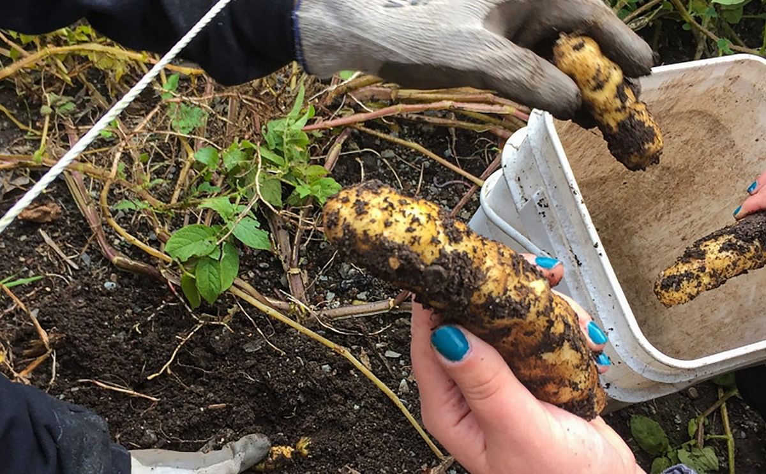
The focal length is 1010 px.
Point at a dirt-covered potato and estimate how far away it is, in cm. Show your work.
Location: (468, 289)
Edges: (340, 192), (604, 394)
Size in pixels = √((604 − 340)² + (394 − 192)²) = 332 px
True size ≈ 14.5 cm
Depth = focal length × true size ÷ size in pixels = 1010 × 14.5 ÷ 332 = 44.1 cm
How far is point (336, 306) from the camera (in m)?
0.635
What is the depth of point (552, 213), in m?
0.537
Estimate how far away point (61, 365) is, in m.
0.584
